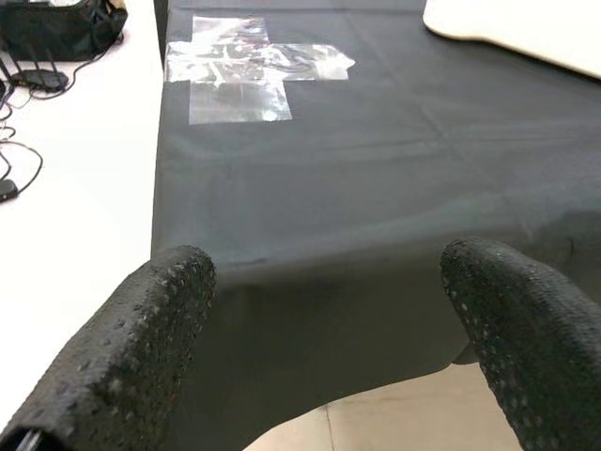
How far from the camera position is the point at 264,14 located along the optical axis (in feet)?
1.006

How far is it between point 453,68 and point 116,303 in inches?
10.91

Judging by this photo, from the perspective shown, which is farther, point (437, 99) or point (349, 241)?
point (437, 99)

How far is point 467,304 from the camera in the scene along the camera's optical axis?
89 millimetres

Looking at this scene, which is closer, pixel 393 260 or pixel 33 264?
pixel 393 260

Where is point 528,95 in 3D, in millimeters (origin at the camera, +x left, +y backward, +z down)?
(-146, -252, -86)

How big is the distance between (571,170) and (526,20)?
0.168 meters

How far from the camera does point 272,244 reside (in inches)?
6.01

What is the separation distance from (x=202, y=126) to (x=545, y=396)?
0.186m

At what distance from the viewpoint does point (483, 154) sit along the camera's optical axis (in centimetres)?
20.1

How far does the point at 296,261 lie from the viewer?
149mm

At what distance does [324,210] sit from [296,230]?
0.055ft

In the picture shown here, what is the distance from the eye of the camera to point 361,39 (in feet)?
0.958

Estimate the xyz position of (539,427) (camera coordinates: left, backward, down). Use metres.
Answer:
(-0.040, -0.066, 0.034)

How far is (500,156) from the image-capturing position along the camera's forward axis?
201mm

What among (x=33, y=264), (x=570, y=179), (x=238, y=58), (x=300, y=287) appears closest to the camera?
(x=300, y=287)

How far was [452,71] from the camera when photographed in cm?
26.7

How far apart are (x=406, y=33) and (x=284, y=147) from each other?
7.40 inches

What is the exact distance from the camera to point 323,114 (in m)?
0.218

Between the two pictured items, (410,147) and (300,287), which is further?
(410,147)

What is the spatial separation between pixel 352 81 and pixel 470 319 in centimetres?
19.6

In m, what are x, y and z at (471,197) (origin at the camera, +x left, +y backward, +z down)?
(-0.077, -0.178, -0.013)

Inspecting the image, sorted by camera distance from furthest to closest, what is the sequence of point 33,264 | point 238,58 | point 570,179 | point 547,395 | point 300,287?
point 33,264 → point 238,58 → point 570,179 → point 300,287 → point 547,395
